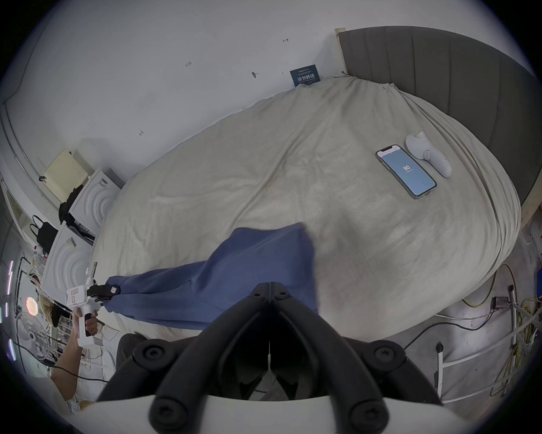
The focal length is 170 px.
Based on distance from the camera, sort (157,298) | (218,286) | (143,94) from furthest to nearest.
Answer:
1. (143,94)
2. (157,298)
3. (218,286)

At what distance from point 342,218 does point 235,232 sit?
0.209m

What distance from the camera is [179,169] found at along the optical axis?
2.224 feet

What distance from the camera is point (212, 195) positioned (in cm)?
45.2

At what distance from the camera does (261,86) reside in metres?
0.897

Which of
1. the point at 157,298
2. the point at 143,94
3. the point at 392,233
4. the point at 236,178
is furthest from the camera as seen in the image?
the point at 143,94

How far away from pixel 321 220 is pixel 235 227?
18.0cm

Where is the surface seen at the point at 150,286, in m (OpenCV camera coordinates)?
(-0.310, 0.180, 0.341)

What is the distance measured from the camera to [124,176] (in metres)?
1.270

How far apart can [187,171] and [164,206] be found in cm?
17.5

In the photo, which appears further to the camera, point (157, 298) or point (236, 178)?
point (236, 178)

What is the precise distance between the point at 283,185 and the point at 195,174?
0.373 metres

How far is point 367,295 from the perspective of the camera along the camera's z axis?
0.656 ft

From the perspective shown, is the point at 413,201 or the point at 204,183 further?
the point at 204,183

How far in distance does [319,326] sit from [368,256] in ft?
0.693

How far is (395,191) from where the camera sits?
0.261 meters

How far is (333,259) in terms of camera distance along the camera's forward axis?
0.819 feet

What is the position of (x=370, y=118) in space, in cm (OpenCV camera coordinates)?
(29.4, -28.9, 38.8)

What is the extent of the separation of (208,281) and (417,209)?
410mm

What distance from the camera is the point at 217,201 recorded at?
43.1 centimetres

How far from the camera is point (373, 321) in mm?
177

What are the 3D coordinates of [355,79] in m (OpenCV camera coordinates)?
(0.445, -0.715, 0.614)

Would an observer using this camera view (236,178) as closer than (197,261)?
No
